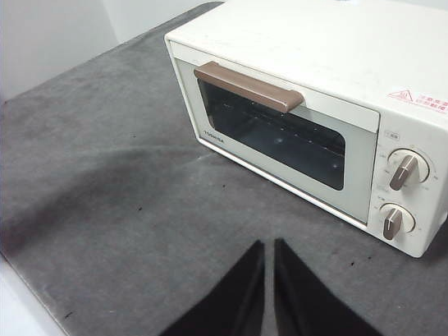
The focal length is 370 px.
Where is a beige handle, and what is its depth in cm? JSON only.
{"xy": [278, 98], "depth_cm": 35.9}
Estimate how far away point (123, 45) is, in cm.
92.2
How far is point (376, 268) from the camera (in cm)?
42.6
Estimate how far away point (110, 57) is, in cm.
87.9
